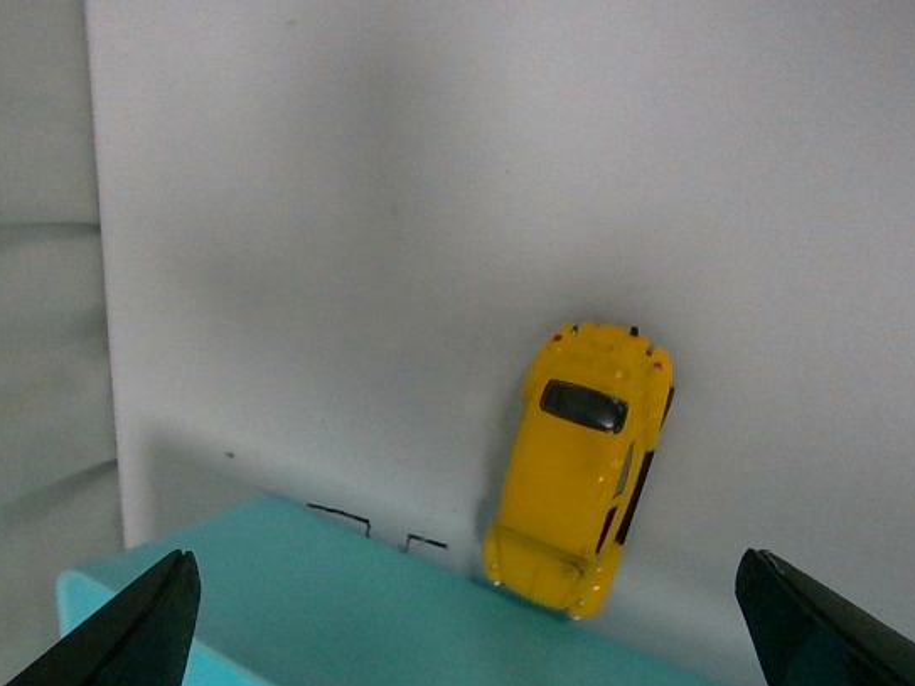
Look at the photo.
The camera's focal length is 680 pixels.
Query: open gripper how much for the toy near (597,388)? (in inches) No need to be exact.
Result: 2 inches
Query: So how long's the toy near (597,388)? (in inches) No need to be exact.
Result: 4 inches
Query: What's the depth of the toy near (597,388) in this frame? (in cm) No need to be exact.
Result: 21 centimetres
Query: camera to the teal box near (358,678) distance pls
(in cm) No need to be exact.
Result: 21 centimetres
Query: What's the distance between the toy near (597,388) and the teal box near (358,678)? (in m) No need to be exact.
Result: 0.12 metres
